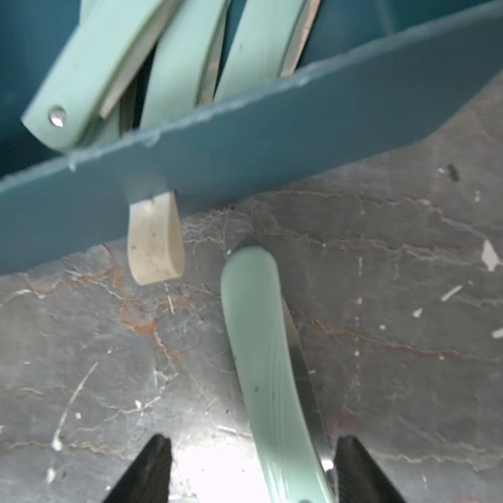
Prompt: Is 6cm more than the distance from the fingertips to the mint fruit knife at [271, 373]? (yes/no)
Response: Yes.

